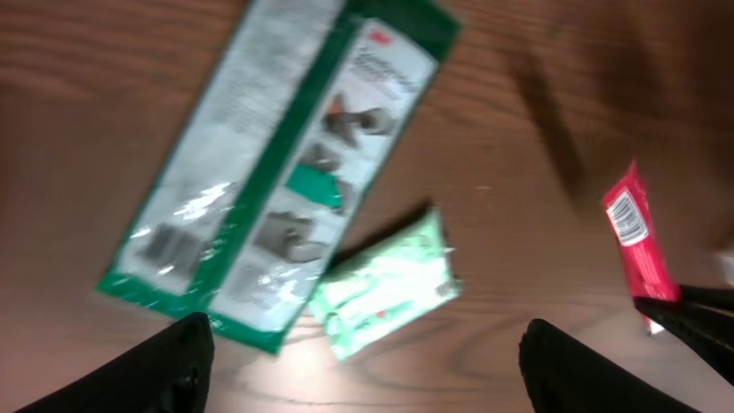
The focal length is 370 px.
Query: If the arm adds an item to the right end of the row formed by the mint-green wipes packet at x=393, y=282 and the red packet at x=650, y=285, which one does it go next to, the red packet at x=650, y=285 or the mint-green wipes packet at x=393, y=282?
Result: The red packet.
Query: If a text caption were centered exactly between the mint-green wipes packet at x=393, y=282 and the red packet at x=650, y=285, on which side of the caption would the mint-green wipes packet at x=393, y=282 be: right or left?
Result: Left.
